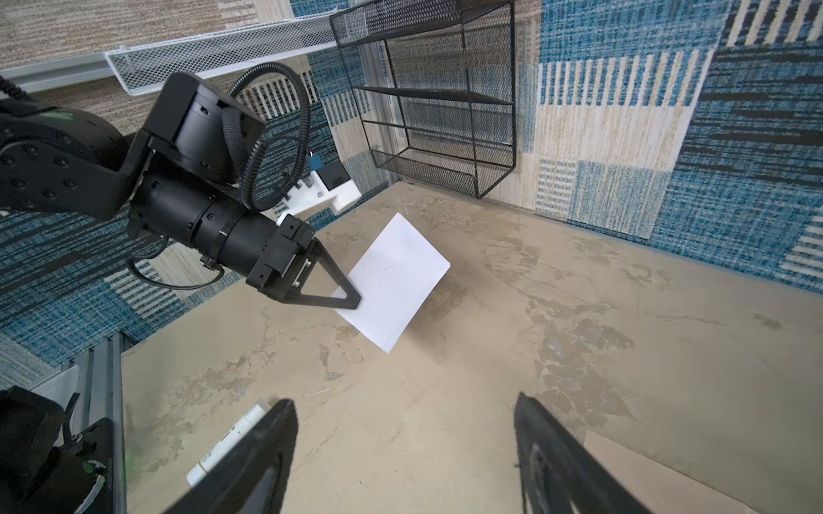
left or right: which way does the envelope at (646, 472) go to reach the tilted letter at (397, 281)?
left
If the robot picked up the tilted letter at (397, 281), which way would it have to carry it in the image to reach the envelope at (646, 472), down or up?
down
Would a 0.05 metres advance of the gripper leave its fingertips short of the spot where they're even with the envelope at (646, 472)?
yes
